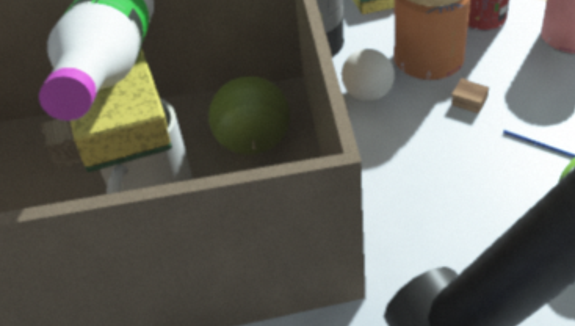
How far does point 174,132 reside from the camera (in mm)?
642

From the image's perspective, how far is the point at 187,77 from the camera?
30.89 inches

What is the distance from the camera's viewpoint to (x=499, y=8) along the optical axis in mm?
809

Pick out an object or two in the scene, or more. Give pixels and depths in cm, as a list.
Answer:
- jar (431,18): 71.4 cm
- block (61,143): 72.2 cm
- bottle (96,43): 52.7 cm

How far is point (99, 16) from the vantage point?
1.792 feet

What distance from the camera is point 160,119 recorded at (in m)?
0.59

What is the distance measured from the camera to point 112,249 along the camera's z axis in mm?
513

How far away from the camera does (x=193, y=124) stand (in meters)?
0.77

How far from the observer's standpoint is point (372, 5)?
2.850ft

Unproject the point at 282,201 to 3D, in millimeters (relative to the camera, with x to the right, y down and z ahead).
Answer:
(-2, 26, 502)
